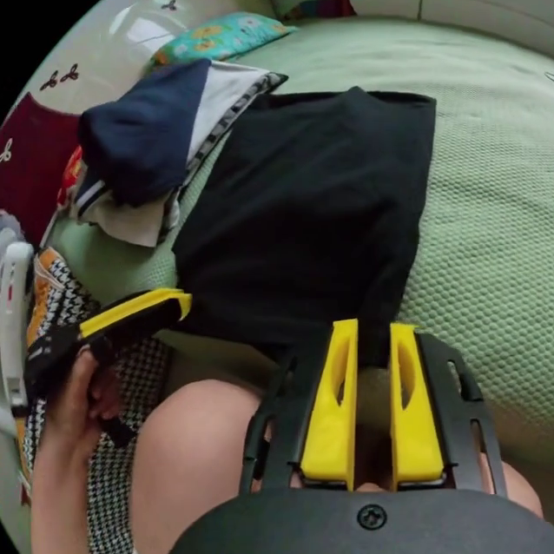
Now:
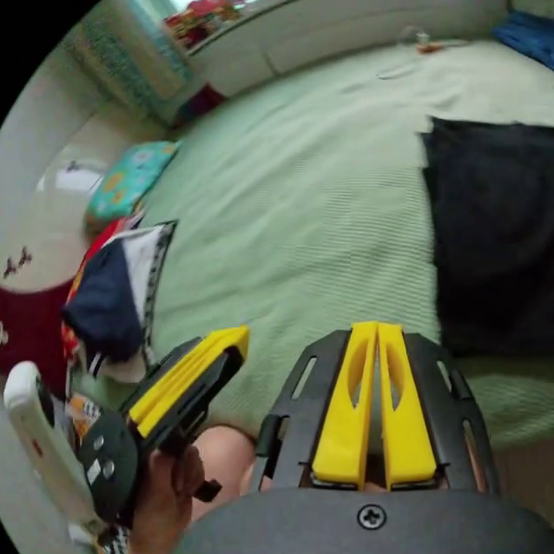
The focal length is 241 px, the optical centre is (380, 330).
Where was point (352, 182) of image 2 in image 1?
out of view
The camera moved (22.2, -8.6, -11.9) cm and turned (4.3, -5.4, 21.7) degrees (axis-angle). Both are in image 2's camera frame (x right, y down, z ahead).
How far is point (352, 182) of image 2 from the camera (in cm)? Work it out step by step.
Same point in image 1: out of view, so can't triangulate
Depth ≈ 35.9 cm
